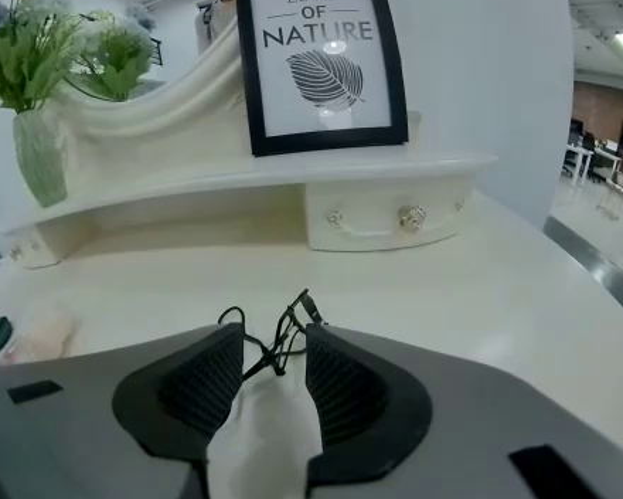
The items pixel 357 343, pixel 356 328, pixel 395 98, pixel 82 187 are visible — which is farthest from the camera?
pixel 82 187

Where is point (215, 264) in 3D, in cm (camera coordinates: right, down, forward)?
(-9.7, 1.7, 20.6)

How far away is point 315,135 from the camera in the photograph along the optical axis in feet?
0.603

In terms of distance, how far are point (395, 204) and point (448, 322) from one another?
101mm

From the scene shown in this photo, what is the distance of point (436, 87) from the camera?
22.7cm

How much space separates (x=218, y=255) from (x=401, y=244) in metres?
0.187

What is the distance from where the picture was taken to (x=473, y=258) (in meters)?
0.188

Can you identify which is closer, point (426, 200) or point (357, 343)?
point (357, 343)

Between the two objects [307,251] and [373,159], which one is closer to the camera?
[373,159]

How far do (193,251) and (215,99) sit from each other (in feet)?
0.609

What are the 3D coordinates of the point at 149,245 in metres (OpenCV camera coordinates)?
(-0.213, 0.001, 0.237)

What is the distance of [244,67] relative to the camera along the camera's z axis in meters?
0.153

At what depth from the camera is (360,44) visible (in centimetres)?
15.2

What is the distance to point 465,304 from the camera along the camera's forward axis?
15.1 centimetres

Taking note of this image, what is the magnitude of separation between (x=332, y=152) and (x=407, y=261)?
0.121 m

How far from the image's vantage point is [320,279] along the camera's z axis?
185mm

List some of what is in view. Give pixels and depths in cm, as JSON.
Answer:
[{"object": "eyelash curler", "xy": [290, 318], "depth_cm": 14.9}]

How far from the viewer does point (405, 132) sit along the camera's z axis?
0.610 feet
